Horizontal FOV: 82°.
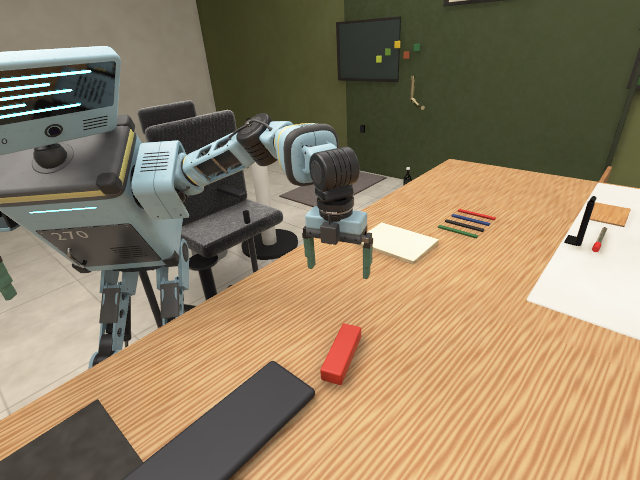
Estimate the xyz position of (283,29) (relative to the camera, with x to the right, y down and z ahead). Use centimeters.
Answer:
(-42.4, -244.3, 429.9)

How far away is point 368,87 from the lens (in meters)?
3.841

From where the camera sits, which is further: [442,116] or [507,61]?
[442,116]

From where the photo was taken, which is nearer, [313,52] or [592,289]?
[592,289]

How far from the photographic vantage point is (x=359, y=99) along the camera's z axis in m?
3.971

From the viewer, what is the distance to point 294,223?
3216 millimetres

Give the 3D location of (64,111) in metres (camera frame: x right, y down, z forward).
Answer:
(-0.578, -0.291, 0.838)

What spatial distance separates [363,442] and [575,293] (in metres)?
0.746

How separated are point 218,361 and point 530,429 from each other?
26.42 inches

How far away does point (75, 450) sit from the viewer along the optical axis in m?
0.708

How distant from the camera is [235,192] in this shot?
202.2 centimetres

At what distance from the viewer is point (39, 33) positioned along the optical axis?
3983mm

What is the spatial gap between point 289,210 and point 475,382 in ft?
9.190

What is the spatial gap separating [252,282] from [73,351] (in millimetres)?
1462

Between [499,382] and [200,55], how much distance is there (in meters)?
5.857

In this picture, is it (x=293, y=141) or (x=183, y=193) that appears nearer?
(x=293, y=141)

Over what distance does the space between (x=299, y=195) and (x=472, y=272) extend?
272.4 centimetres

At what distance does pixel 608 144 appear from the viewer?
8.914 ft

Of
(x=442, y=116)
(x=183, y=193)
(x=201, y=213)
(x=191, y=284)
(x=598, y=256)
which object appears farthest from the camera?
(x=442, y=116)

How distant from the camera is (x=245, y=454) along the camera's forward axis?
0.662 metres

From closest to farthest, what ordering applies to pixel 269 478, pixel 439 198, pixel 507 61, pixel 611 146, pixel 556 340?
pixel 269 478
pixel 556 340
pixel 439 198
pixel 611 146
pixel 507 61

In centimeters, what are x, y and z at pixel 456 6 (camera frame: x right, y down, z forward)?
(111.1, -190.0, 301.5)

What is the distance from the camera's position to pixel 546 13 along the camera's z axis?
2655 millimetres
